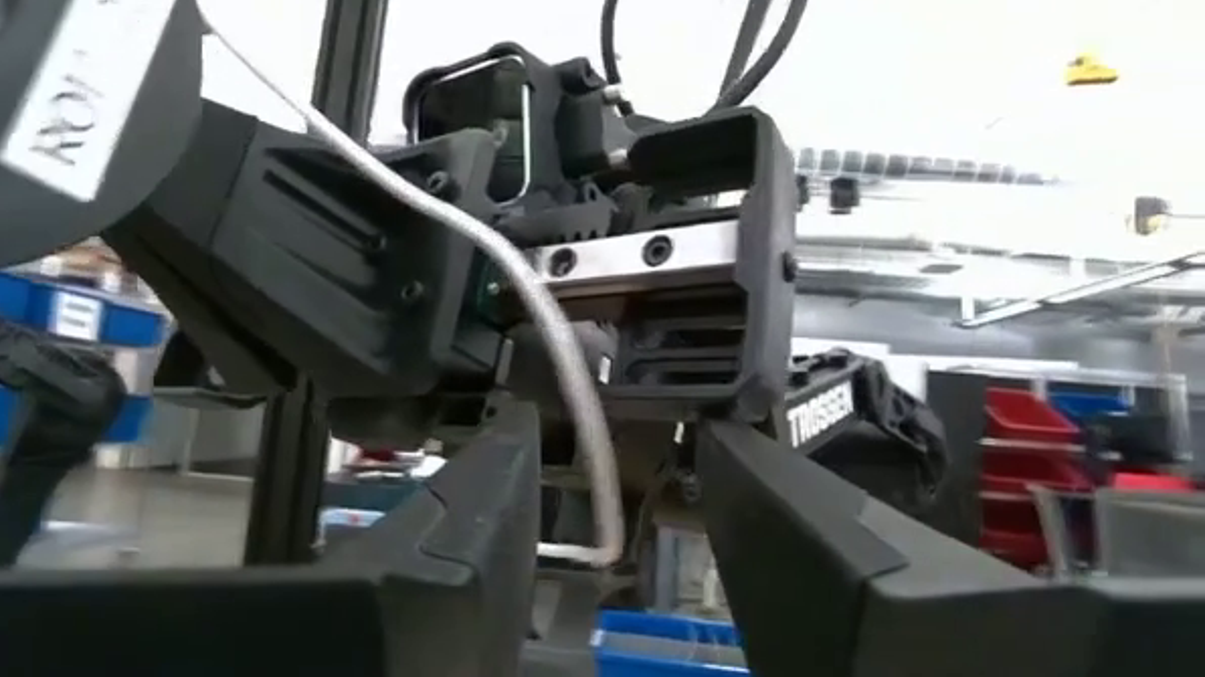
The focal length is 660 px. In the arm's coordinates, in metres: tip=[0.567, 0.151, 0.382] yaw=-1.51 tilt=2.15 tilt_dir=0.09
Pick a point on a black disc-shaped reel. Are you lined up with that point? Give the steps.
Black disc-shaped reel: at (25, 217)
Spot straight below the gripper: (623, 434)
Gap right in the picture: about -0.077 m
Gap up in the picture: about -0.036 m (measured parallel to the ground, though from here the point appears above the landing spot)
Picture right, in the arm's axes = (cos(yaw), sin(yaw)) = (cos(-1.51), sin(-1.51)) = (0.061, -0.998)
Picture up, in the arm's axes = (-sin(yaw), cos(yaw)) = (0.998, 0.061)
Move = gap right * picture right + gap up * picture up = -0.077 * (0.061, -0.998) + (-0.036) * (0.998, 0.061) = (-0.041, 0.075) m
New position = tip + move = (0.567, 0.151) + (-0.041, 0.075) = (0.526, 0.226) m
Distance to move = sqrt((-0.041)^2 + 0.075^2) = 0.085 m
Lined up (within 0.02 m)? 0.085 >= 0.02, so no
